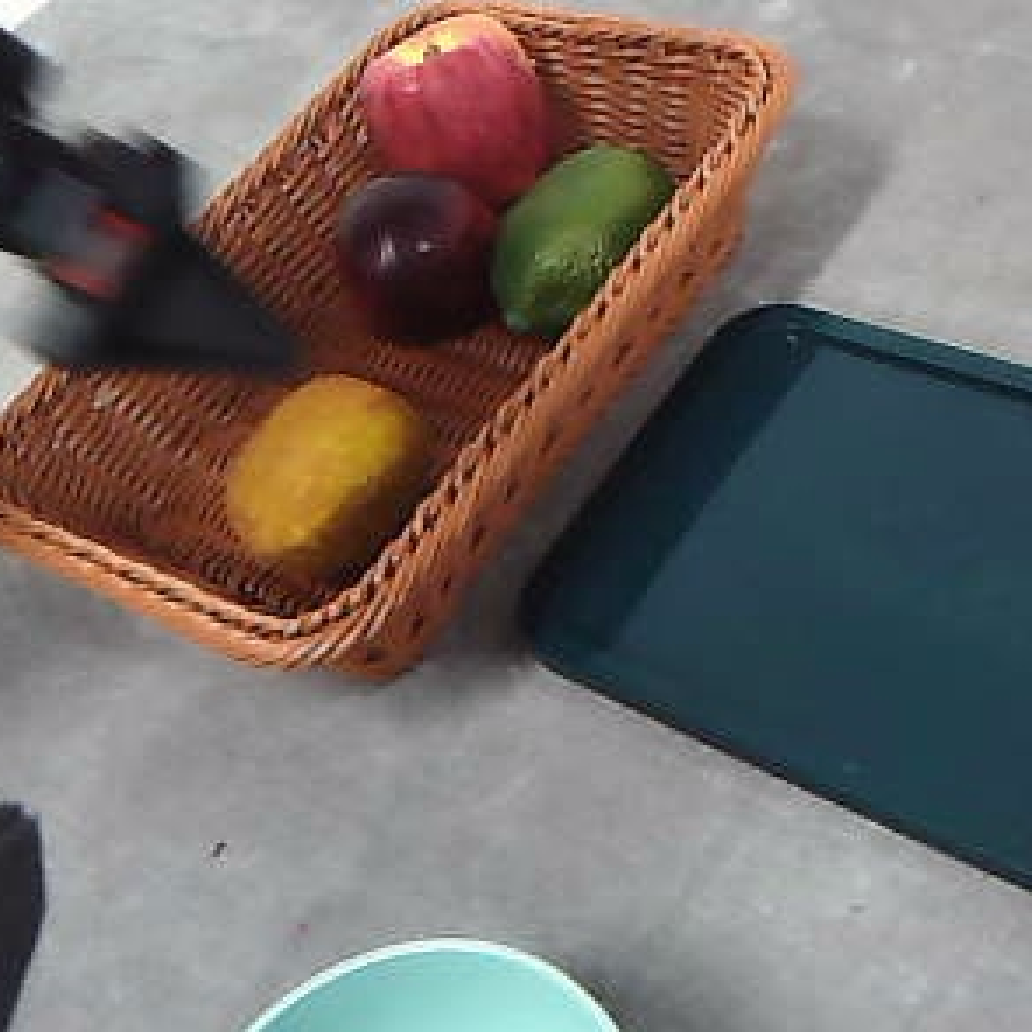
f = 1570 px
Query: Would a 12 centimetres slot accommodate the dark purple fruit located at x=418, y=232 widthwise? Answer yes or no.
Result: Yes
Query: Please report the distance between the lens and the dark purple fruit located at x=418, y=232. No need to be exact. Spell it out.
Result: Fifty-five centimetres
